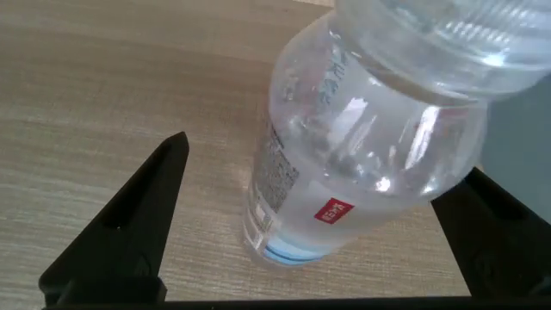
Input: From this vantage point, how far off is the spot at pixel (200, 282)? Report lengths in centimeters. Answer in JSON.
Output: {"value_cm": 19.1}
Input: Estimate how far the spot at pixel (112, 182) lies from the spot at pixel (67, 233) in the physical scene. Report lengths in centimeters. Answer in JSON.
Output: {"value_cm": 4.6}
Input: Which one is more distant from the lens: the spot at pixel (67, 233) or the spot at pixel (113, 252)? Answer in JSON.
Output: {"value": "spot at pixel (67, 233)"}
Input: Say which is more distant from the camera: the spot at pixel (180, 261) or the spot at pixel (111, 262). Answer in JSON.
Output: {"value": "spot at pixel (180, 261)"}
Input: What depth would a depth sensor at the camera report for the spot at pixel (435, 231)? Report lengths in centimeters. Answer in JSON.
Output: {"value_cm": 22.4}
